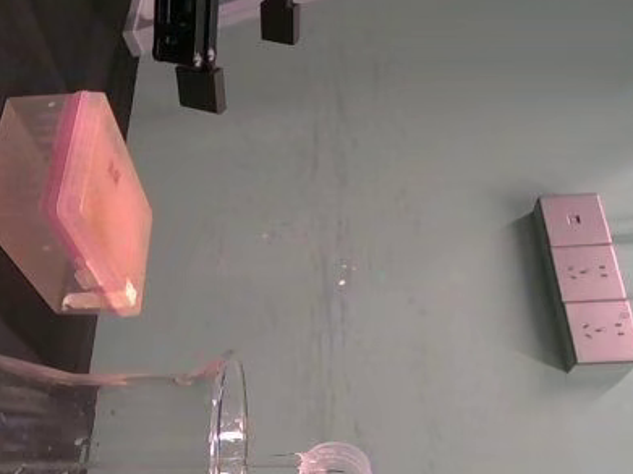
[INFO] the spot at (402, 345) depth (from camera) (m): 0.837
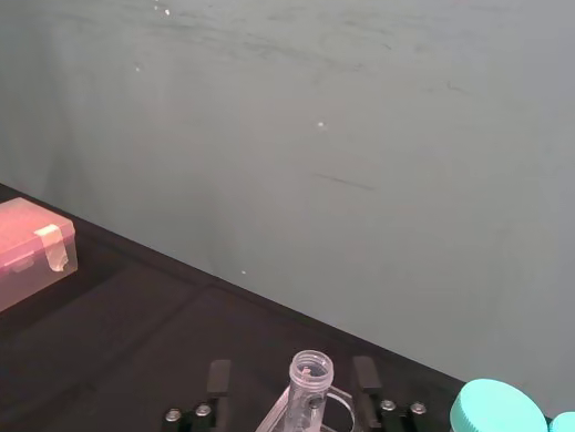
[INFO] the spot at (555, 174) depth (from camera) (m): 0.584
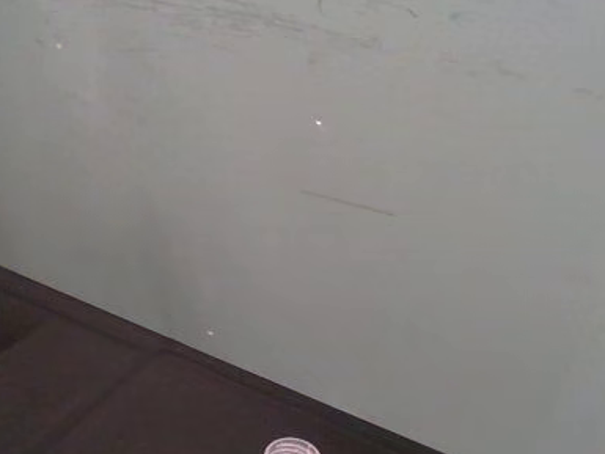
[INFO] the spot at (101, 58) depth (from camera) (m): 0.810
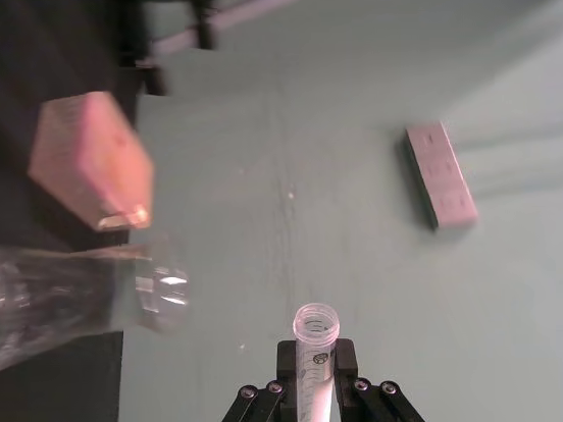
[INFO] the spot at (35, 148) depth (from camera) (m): 0.335
